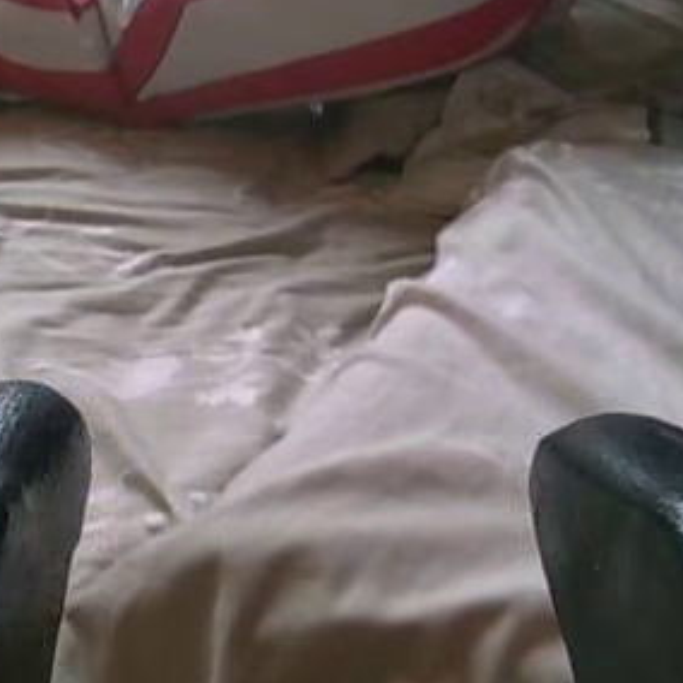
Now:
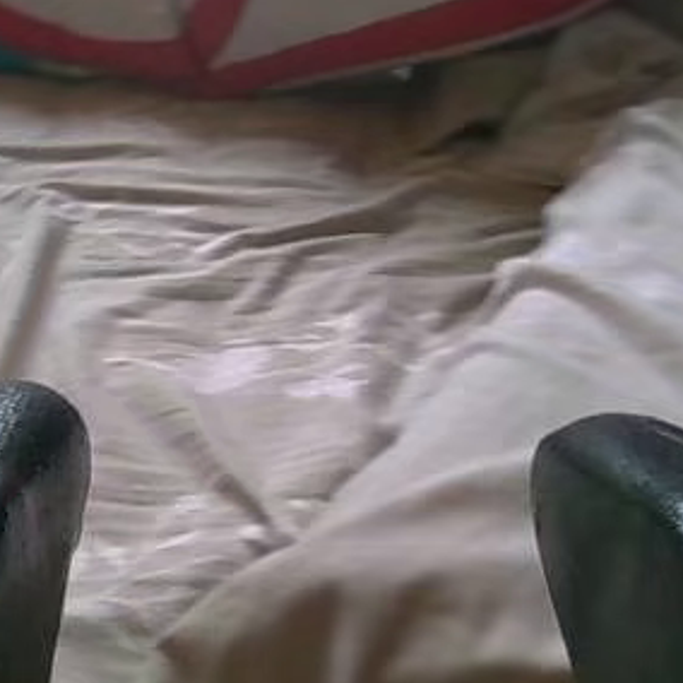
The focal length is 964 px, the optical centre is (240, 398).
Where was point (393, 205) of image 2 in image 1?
[301, 230]
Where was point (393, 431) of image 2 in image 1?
[283, 430]
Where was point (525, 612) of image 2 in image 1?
[376, 575]
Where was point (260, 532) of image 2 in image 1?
[162, 519]
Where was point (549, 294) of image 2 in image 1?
[424, 312]
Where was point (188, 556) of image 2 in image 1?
[97, 540]
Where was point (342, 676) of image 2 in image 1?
[220, 633]
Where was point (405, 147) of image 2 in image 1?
[316, 178]
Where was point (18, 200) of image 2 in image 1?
out of view
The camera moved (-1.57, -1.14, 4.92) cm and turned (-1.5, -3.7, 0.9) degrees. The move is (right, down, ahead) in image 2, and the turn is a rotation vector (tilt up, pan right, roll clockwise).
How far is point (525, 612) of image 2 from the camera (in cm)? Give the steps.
Same point in image 1: (376, 575)
Lens distortion: small
Corrected for the turn = (376, 575) rotated by (1.5, 3.7, -0.9) degrees = (442, 548)
Shift in x = 442 − 525 = -83 px
Pixels from centre = 442 − 240 = 202 px
Depth = (focal length × move right − pixels from centre × move ahead) / shift = (964 × (-1.57) − 202 × 4.92) / (-83) = (-1513.48 − 993.84) / (-83) = -2507.32 / (-83) = 30.2 cm
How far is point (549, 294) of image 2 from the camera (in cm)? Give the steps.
Same point in image 1: (424, 312)
Lens distortion: small
Corrected for the turn = (424, 312) rotated by (1.5, 3.7, -0.9) degrees = (488, 282)
Shift in x = 488 − 549 = -61 px
Pixels from centre = 488 − 240 = 248 px
Depth = (focal length × move right − pixels from centre × move ahead) / shift = (964 × (-1.57) − 248 × 4.92) / (-61) = (-1513.48 − 1220.16) / (-61) = -2733.64 / (-61) = 44.8 cm
